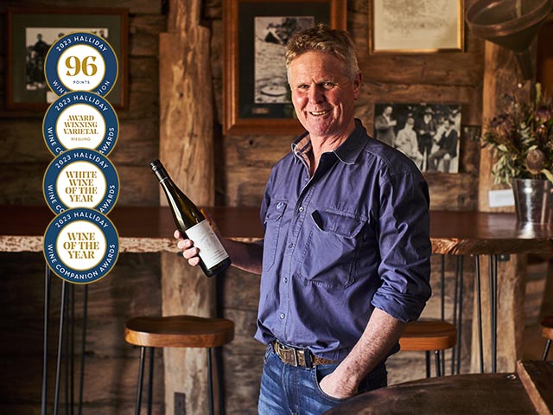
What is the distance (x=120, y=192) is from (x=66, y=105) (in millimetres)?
1198

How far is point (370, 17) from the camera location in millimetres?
3389

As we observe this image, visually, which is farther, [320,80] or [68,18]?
[68,18]

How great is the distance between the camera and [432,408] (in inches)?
48.0

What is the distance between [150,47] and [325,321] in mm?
2089

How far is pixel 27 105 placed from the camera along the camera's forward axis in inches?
133

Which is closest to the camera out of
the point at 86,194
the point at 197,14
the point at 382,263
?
the point at 382,263

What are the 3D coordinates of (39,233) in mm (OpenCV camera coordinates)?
(-788, 88, 2518)

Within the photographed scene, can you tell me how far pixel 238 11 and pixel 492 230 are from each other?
1.50 meters

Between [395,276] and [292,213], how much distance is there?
311 mm

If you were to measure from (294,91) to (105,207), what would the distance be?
0.82 m

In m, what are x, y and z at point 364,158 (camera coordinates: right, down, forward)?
(0.20, -0.11, 1.73)

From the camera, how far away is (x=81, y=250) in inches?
91.9

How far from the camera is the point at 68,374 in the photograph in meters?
3.44

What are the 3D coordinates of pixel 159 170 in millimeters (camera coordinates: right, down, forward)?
(-317, -99, 2049)

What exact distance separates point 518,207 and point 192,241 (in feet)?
5.06

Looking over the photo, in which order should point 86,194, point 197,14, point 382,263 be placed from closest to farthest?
1. point 382,263
2. point 86,194
3. point 197,14

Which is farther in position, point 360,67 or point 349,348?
point 360,67

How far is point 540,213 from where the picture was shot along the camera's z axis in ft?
9.43

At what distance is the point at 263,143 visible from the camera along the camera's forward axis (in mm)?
3465

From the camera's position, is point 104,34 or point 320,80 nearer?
point 320,80

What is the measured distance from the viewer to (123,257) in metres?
3.47

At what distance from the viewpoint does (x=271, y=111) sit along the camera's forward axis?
342 centimetres
